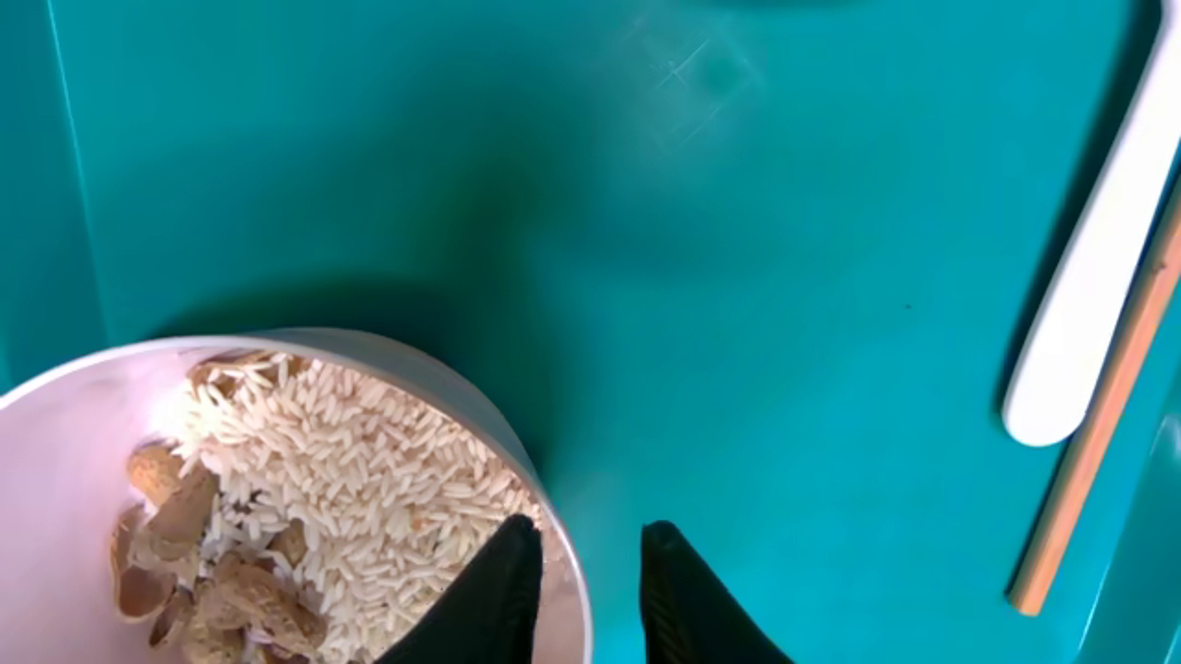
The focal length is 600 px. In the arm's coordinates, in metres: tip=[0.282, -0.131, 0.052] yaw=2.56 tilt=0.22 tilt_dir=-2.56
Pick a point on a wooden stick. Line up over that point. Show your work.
Wooden stick: pixel (1100, 412)
Going straight down, the gripper lands at: (568, 410)
Offset right in the picture ≈ 0.141 m
Offset up in the picture ≈ -0.001 m
Picture right, in the arm's axes = (cos(yaw), sin(yaw)) = (cos(2.56), sin(2.56)) = (-0.836, 0.549)
Picture up, in the arm's axes = (-sin(yaw), cos(yaw)) = (-0.549, -0.836)
Move = offset right * picture right + offset up * picture up = 0.141 * (-0.836, 0.549) + (-0.001) * (-0.549, -0.836) = (-0.117, 0.078) m
Target = tip + move = (0.282, -0.131) + (-0.117, 0.078) = (0.165, -0.053) m
Length of the move = sqrt((-0.117)^2 + 0.078^2) = 0.141 m
Lined up already (within 0.02 m)? 0.141 >= 0.02, so no
